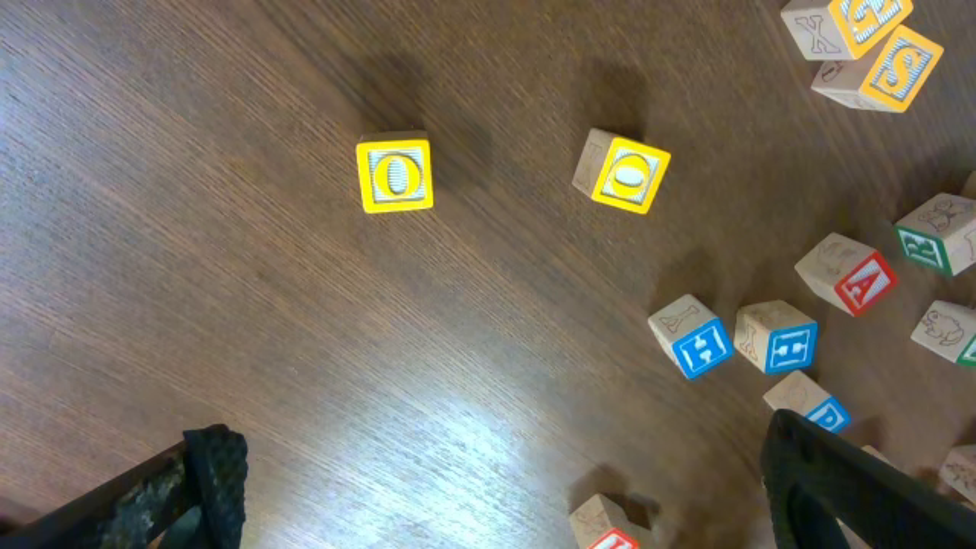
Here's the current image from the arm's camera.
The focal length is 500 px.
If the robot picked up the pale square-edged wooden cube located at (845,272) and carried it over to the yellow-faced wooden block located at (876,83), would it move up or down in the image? up
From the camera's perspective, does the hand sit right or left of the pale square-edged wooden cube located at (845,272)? left
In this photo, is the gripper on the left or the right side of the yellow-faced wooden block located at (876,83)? left
